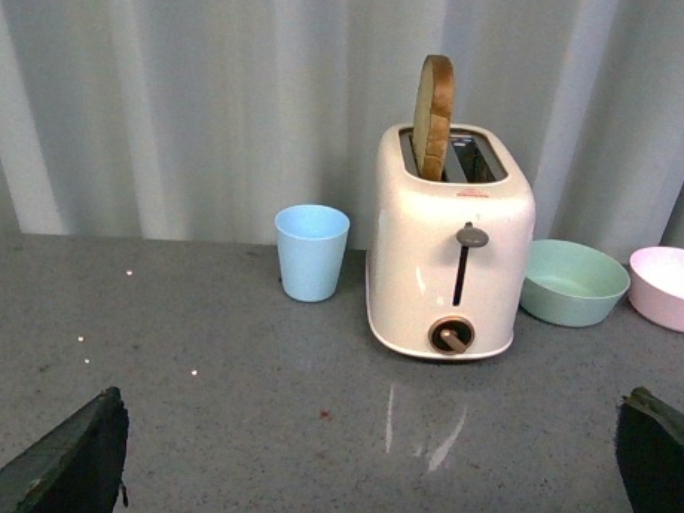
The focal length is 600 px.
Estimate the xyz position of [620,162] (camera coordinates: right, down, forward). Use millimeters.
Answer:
(315, -105, 689)

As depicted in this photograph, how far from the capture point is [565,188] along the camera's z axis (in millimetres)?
721

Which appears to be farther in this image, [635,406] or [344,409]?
[344,409]

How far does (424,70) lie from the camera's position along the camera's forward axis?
567 millimetres

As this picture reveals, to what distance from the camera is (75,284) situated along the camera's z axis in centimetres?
63.4

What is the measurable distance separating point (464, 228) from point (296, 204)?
277 mm

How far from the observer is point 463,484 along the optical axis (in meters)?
0.43

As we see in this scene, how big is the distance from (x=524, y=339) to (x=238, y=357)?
28.1 cm

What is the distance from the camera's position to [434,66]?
531mm

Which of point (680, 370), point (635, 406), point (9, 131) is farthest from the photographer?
point (9, 131)

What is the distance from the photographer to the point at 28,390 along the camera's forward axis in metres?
0.48

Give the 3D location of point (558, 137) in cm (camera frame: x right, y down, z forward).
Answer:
(23.7, -13.0, 66.9)

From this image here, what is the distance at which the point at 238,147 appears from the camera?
2.264 ft

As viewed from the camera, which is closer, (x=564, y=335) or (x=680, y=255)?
(x=564, y=335)

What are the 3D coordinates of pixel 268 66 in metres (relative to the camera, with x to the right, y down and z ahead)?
(-0.078, -0.199, 0.627)

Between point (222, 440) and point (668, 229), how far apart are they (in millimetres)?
600

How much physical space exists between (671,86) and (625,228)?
0.533ft

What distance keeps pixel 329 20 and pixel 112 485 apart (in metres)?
0.60

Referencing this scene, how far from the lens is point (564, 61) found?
626 mm

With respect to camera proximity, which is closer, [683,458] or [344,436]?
[683,458]

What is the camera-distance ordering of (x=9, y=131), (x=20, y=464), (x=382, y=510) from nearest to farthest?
(x=20, y=464) → (x=382, y=510) → (x=9, y=131)

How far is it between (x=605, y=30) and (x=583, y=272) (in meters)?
0.26

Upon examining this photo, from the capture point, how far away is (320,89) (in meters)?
0.66
